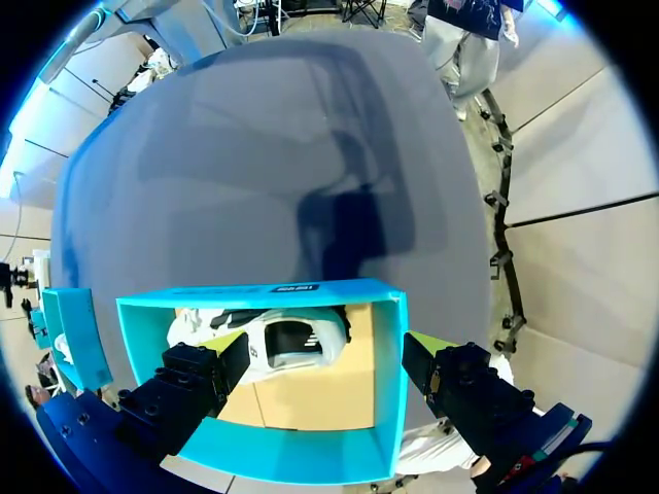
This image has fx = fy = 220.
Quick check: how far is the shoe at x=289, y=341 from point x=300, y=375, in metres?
It comes to 0.131 m.
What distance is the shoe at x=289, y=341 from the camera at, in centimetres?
It's about 23.4 cm away.
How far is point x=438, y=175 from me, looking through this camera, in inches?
Somewhere near 13.1 in.
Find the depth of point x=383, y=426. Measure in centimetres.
Maybe 24.6 cm.
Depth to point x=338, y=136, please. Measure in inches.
Roughly 13.3 in from the viewpoint.
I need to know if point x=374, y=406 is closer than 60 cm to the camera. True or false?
true
